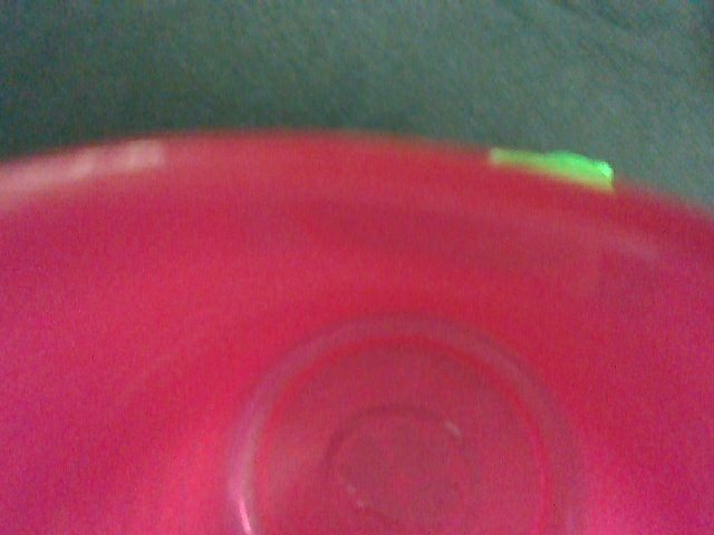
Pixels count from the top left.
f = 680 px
**Compute the depth of pixel (162, 108) in camera coordinates.**
8.6 inches

**Say the depth of pixel (363, 56).**
8.6 inches

**camera to pixel (444, 117) distance pls**
8.5 inches

